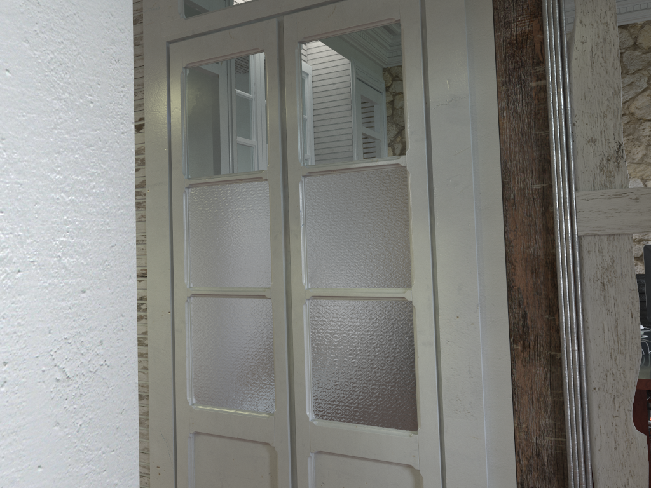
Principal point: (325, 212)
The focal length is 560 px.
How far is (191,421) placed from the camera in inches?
81.7

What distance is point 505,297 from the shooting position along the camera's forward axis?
1.60 meters

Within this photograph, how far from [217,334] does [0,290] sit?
1.83m

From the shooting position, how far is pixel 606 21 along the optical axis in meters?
1.51

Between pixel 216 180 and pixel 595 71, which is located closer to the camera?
pixel 595 71

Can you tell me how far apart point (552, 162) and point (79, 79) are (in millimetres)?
1424

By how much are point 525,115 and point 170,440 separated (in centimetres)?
170

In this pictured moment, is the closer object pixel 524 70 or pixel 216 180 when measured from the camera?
pixel 524 70

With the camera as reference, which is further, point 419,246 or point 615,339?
point 419,246

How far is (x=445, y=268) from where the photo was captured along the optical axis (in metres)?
1.66

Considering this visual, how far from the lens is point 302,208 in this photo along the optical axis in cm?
190

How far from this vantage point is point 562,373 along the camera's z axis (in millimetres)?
1507

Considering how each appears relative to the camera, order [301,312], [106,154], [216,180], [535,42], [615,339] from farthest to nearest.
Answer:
[216,180]
[301,312]
[535,42]
[615,339]
[106,154]

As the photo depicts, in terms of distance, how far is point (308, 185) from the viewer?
6.23 ft

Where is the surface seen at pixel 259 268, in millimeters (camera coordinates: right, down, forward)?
(-234, 197, 1981)

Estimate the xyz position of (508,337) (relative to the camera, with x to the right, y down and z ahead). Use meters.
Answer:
(0.52, 0.35, 1.59)

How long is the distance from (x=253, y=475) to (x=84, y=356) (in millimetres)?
1841

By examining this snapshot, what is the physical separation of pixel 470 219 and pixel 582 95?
1.48 feet

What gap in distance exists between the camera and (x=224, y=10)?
6.79 ft

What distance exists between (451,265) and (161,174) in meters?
1.18

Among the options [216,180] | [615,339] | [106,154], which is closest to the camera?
[106,154]

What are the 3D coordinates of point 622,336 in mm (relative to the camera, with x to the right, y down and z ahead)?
(775, 323, 1467)

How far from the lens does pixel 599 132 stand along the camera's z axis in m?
1.51
